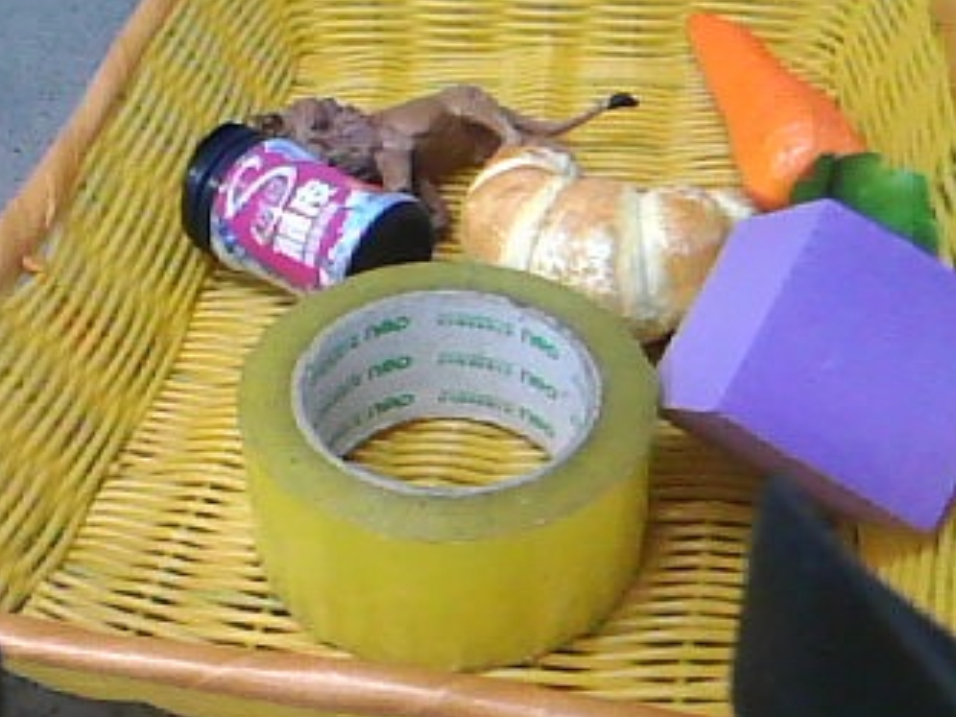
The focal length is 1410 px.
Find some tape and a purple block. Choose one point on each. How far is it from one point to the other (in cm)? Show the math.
Tape: pixel (398, 571), depth ≈ 33.7 cm
Purple block: pixel (833, 355), depth ≈ 34.0 cm
Offset in the image plane ≈ 11.6 cm
Depth offset = 34.0 - 33.7 = 0.3 cm
Distance = √(offset in the image plane² + depth offset²) = √(11.6² + 0.3²) = 11.6 cm
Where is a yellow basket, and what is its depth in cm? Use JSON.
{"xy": [44, 442], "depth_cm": 41.0}
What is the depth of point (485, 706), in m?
0.273
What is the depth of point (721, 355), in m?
0.353
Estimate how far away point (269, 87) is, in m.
0.581
